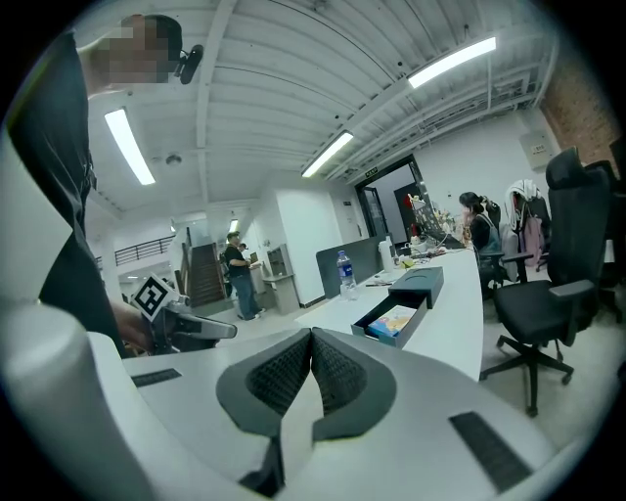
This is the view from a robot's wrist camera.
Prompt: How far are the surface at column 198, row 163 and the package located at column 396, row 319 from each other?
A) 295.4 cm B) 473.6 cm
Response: A) 295.4 cm

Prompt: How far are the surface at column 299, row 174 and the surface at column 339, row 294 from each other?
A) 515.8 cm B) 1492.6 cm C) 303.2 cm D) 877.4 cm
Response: C) 303.2 cm

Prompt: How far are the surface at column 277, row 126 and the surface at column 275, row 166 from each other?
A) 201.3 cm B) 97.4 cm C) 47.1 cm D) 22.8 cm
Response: B) 97.4 cm

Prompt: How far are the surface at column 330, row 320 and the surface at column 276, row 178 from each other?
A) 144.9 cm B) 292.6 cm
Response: B) 292.6 cm

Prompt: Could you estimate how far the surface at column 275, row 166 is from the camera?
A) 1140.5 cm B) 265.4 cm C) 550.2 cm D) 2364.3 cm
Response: B) 265.4 cm

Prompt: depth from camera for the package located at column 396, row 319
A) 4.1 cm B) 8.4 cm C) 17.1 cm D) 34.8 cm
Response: D) 34.8 cm

